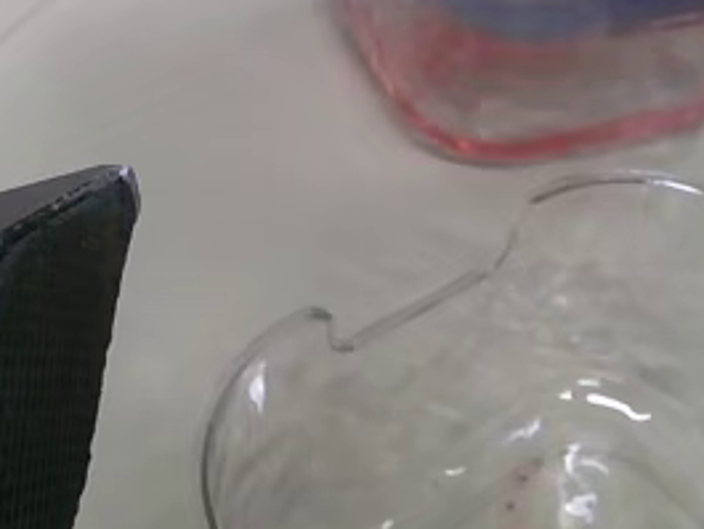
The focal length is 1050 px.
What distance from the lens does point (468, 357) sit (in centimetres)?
29.3

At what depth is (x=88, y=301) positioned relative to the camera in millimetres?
89

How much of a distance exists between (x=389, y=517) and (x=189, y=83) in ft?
0.643

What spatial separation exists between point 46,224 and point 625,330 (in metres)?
0.247

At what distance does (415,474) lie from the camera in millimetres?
267

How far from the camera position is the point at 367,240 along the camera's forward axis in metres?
0.329

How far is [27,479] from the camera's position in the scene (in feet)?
0.253

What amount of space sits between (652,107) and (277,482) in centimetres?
20.3

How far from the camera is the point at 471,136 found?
36.4cm

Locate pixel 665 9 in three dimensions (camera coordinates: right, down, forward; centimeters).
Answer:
(10.4, -8.4, 33.3)

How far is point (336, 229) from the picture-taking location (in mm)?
332

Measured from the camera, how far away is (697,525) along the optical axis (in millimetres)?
260

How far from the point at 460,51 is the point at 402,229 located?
64mm

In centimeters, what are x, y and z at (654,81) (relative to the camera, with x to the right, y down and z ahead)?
(10.9, -6.5, 36.6)

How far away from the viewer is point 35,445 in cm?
7.8

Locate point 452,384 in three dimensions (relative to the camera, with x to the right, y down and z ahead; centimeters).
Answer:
(2.8, 3.1, 28.6)
